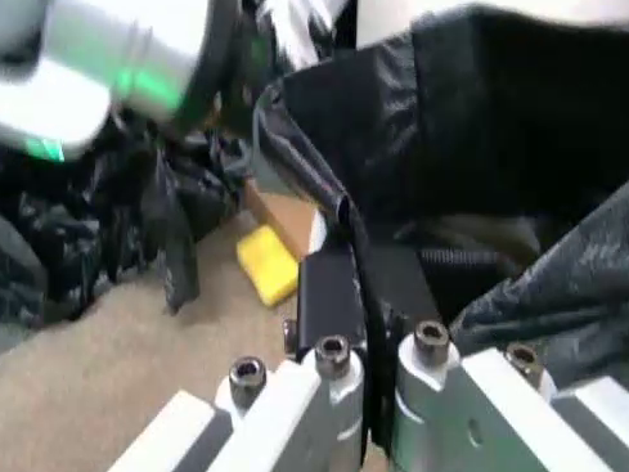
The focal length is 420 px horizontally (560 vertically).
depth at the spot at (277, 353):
599 mm
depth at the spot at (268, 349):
600 mm
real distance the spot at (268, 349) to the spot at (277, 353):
14 mm
